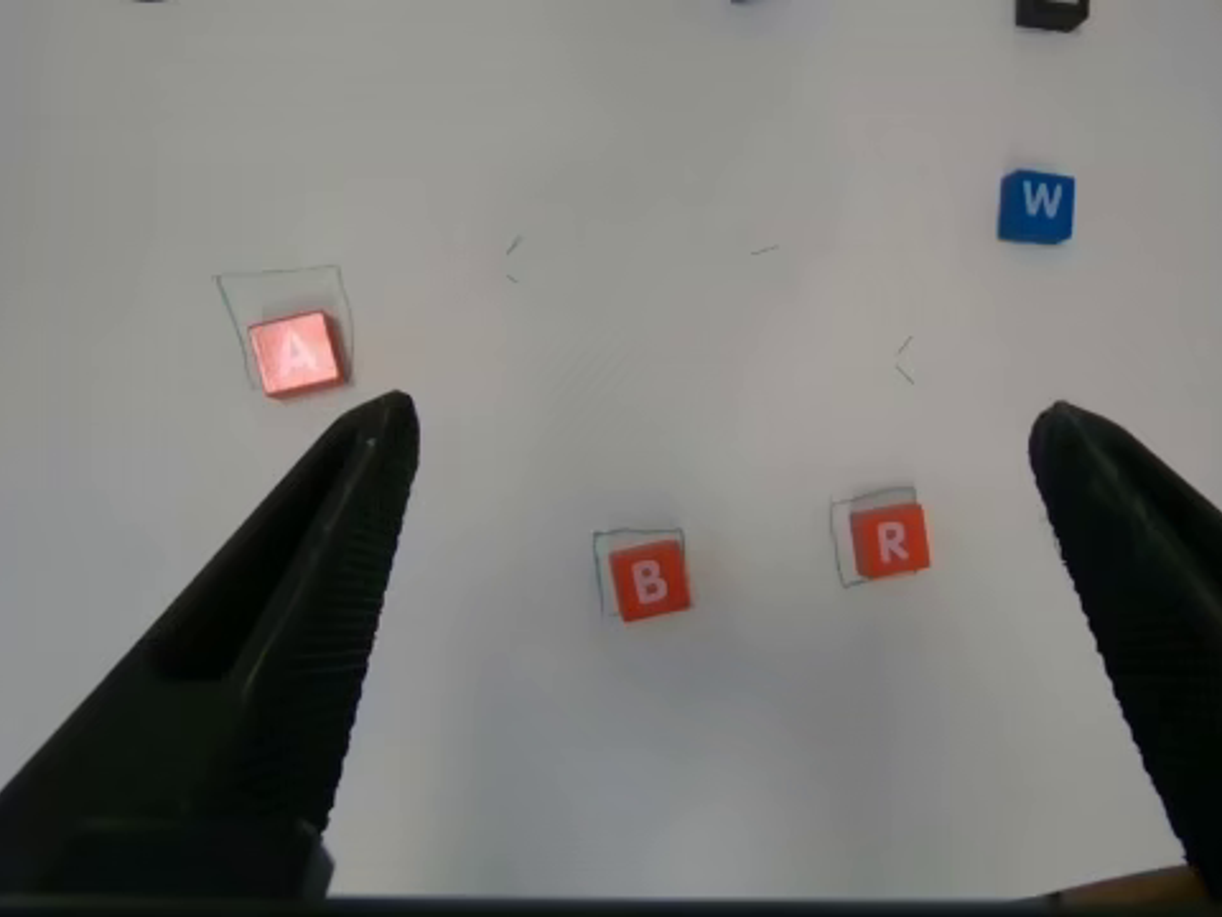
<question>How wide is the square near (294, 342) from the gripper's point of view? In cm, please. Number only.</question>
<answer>3.1</answer>
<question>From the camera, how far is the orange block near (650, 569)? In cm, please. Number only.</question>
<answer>35.2</answer>
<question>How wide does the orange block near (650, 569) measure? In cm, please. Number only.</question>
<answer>3.2</answer>
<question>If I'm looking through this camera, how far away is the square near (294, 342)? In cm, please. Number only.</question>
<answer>33.0</answer>
